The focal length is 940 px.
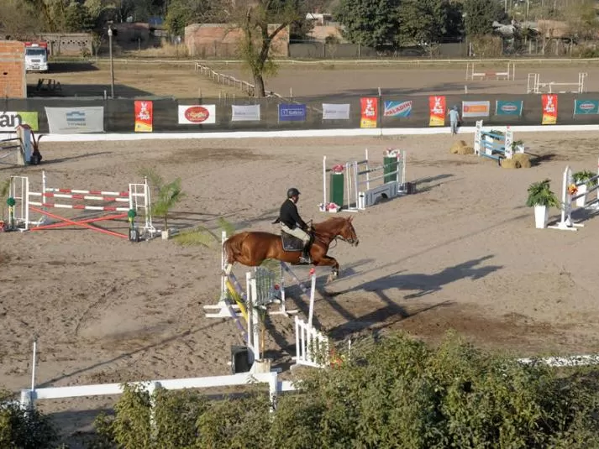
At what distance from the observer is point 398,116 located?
121 ft

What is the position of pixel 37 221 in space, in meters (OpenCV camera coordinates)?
(-5.81, -0.06, 20.78)

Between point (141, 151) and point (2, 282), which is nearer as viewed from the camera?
point (2, 282)

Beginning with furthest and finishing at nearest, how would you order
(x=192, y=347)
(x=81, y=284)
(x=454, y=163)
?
(x=454, y=163) > (x=81, y=284) > (x=192, y=347)

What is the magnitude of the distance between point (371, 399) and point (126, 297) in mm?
9426

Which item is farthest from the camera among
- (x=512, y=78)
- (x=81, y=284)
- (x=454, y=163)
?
(x=512, y=78)

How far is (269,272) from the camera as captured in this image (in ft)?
45.4

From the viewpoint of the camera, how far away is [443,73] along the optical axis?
69732 millimetres

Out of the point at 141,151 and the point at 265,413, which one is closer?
the point at 265,413

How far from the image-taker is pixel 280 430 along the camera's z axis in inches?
254

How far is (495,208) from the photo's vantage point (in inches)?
897

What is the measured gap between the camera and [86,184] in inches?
1016

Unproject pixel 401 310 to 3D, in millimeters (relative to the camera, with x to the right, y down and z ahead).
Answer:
(1605, 1355, 14637)

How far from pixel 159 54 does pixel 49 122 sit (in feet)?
153

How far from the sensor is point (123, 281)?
53.5 ft

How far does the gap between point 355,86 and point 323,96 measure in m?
7.21

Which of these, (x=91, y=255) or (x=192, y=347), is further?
(x=91, y=255)

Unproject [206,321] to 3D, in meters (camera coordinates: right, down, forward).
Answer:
(-1.40, 1.45, 14.10)

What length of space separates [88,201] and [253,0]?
119 ft

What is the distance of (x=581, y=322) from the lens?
14.0 m

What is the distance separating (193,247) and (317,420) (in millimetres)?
12208

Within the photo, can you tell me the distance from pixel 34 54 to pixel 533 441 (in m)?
62.9

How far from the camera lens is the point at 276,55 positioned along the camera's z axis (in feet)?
256
